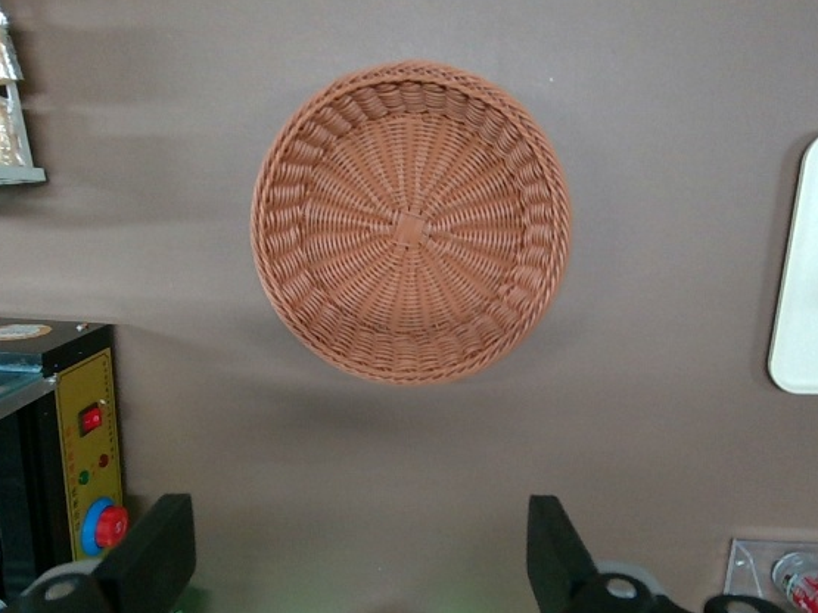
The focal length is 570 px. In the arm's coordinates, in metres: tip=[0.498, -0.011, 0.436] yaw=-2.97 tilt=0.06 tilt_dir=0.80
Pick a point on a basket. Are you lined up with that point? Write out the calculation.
Basket: at (413, 227)
Spot straight below the gripper: (413, 289)
Error right in the picture ≈ 0.001 m
Error up in the picture ≈ 0.062 m
Picture right, in the arm's axes = (cos(yaw), sin(yaw)) = (cos(-2.97), sin(-2.97)) = (-0.985, -0.171)
Picture up, in the arm's axes = (-sin(yaw), cos(yaw)) = (0.171, -0.985)
Move = error right * picture right + error up * picture up = 0.001 * (-0.985, -0.171) + 0.062 * (0.171, -0.985) = (0.010, -0.061) m
Target = tip + move = (0.498, -0.011) + (0.010, -0.061) = (0.508, -0.072) m
Length of the move = sqrt(0.010^2 + (-0.061)^2) = 0.062 m
Lined up (within 0.02 m)? 0.062 >= 0.02, so no
